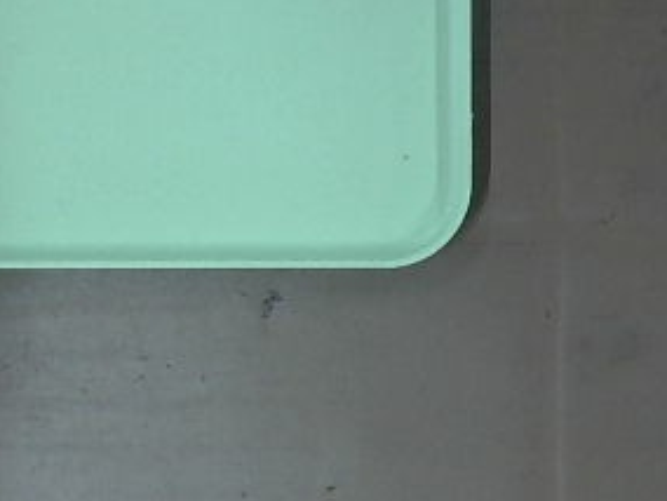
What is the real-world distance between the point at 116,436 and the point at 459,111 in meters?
0.195

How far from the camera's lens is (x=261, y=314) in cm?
45.6

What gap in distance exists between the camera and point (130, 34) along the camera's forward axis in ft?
1.503

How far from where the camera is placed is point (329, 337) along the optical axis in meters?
0.452

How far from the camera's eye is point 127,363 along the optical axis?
0.464 meters

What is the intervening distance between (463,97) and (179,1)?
11.9cm

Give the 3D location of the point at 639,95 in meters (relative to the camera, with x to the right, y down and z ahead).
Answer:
(0.123, -0.063, 0.432)

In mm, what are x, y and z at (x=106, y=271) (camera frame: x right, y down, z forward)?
(-91, 9, 464)

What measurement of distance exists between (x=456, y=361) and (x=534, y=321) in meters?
0.036

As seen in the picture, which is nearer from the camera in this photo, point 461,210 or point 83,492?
point 461,210

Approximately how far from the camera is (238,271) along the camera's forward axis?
17.97 inches

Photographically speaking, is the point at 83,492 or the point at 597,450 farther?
the point at 83,492

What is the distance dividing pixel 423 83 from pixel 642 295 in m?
0.123

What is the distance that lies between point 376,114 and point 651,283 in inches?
5.15

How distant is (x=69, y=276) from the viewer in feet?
1.528

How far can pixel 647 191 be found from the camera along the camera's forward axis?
17.03 inches

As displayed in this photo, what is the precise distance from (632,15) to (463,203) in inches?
3.97

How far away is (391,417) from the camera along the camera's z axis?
449 millimetres

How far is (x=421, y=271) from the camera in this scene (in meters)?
0.446

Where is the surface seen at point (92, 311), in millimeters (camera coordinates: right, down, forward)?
(-98, 26, 465)
